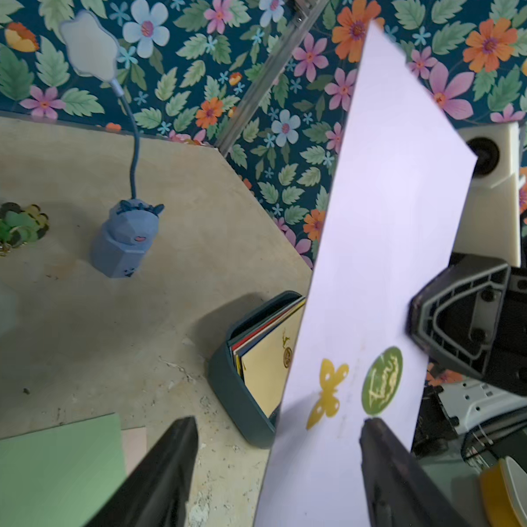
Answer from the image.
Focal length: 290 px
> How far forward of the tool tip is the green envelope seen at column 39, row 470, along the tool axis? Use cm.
8.3
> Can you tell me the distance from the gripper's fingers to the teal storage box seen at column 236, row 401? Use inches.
11.5
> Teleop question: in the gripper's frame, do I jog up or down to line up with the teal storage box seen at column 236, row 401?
down
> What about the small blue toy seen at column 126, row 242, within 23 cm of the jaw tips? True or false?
false
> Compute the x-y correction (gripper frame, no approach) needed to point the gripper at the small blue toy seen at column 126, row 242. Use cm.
19.4 to the left; 5.3 down
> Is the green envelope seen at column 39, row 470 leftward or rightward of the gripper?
left
